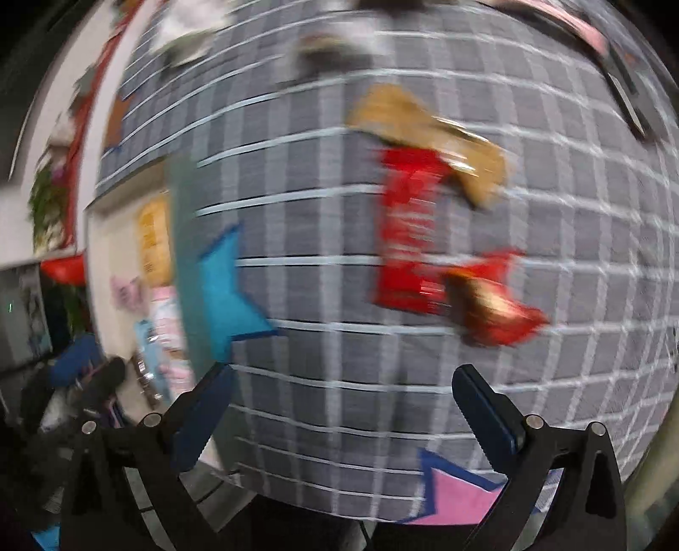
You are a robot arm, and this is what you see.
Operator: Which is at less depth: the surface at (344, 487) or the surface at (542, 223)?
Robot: the surface at (542, 223)
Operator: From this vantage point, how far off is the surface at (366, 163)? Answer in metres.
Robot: 0.134 metres
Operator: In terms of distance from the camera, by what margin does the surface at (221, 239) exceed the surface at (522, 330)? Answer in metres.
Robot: 0.050 metres
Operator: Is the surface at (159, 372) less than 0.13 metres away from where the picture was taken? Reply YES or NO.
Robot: NO
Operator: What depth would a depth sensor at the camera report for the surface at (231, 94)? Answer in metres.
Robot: 0.146 metres
